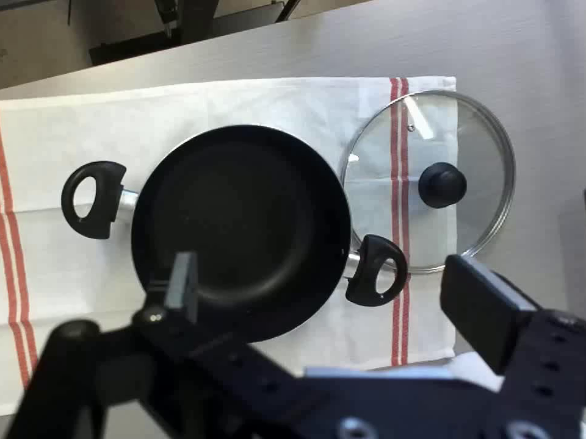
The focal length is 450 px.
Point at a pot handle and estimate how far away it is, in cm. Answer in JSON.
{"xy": [106, 171], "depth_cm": 47.6}
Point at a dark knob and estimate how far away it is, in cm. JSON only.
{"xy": [442, 180], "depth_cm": 58.5}
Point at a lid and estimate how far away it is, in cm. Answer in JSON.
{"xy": [429, 160], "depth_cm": 60.9}
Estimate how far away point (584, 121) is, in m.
0.63
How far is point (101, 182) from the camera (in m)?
0.48
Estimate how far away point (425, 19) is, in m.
0.58
